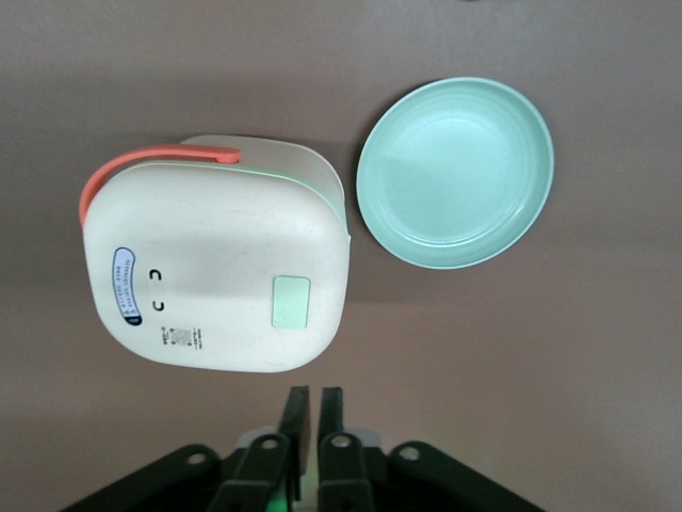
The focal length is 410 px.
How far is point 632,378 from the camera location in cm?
56.3

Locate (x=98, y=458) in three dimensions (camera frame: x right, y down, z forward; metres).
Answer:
(-0.386, 0.314, 0.634)

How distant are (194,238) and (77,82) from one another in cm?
26.2

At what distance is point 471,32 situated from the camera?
0.38 metres

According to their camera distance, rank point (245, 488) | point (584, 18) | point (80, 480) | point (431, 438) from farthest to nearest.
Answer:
point (80, 480)
point (431, 438)
point (584, 18)
point (245, 488)

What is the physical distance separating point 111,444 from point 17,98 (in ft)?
1.62

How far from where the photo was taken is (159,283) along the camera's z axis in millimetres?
285

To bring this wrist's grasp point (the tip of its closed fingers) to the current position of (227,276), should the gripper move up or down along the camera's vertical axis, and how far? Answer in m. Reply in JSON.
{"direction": "up", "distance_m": 0.040}

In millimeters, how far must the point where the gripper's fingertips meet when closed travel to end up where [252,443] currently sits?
50

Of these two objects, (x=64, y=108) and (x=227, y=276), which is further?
(x=64, y=108)

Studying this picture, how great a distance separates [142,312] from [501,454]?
577 mm

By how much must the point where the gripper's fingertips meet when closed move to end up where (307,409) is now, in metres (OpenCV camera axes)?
(-0.005, 0.004, 0.000)

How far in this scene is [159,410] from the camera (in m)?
0.59

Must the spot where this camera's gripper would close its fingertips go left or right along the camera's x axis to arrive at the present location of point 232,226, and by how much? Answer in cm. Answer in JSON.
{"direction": "left", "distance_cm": 6.4}

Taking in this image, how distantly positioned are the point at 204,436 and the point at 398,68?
568mm

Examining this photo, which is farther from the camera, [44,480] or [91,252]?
[44,480]

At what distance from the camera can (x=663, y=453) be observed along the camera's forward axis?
0.63 metres

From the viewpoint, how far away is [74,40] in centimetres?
38.3

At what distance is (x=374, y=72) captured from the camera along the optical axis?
1.297ft

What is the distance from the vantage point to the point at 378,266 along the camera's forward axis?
19.20 inches

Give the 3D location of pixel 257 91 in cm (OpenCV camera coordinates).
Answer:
(-8.7, -16.3, 40.3)

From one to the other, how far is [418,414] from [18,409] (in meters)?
0.58

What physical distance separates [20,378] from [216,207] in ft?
1.68

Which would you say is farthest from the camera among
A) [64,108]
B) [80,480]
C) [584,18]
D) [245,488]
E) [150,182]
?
[80,480]

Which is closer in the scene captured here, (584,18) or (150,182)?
(150,182)

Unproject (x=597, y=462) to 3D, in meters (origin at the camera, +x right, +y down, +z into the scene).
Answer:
(0.393, 0.322, 0.636)

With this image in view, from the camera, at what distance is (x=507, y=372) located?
559 mm
